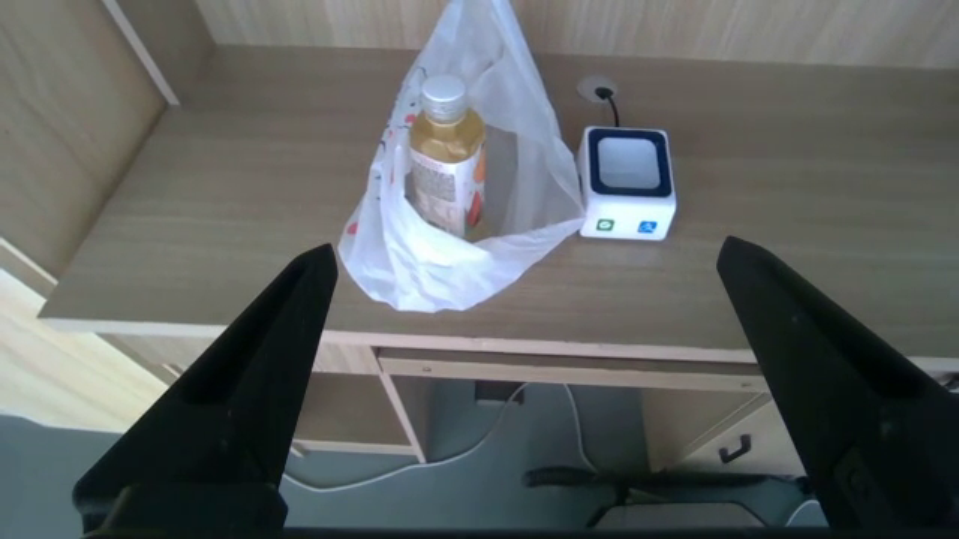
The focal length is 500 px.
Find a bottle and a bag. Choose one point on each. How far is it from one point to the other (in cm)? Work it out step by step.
Bottle: pixel (447, 132), depth ≈ 40.8 cm
Bag: pixel (427, 271), depth ≈ 41.4 cm
Difference in the image plane ≈ 11.5 cm
Depth difference = 41.4 − 40.8 = 0.6 cm
Straight-line distance = √(difference in the image plane² + depth difference²) = √(11.5² + 0.6²) = 11.5 cm
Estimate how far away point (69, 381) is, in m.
0.772
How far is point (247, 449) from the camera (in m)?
0.086
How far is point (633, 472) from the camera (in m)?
1.048
